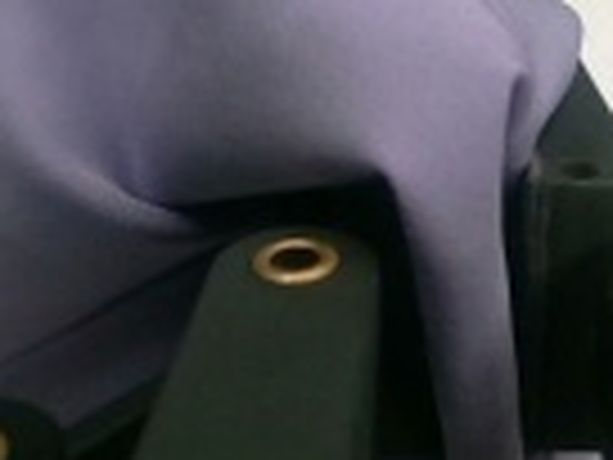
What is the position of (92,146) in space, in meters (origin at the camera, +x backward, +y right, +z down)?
(-0.089, -0.019, -0.008)

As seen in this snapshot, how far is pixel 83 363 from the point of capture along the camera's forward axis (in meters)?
0.105

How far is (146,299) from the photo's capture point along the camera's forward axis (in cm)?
10.1

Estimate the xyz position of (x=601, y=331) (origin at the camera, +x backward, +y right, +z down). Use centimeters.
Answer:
(-8.2, 2.5, 0.9)

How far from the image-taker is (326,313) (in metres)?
0.072

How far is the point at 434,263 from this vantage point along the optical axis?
0.080 m

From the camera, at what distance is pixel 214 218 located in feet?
0.309

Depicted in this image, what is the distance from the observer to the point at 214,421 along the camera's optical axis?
63 millimetres

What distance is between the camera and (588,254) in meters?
0.084

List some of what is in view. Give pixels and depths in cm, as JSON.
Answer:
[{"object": "cloth", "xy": [123, 178], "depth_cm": 9.1}]

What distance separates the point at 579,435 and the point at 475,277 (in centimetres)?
1.7

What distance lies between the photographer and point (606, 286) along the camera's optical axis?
0.081 m
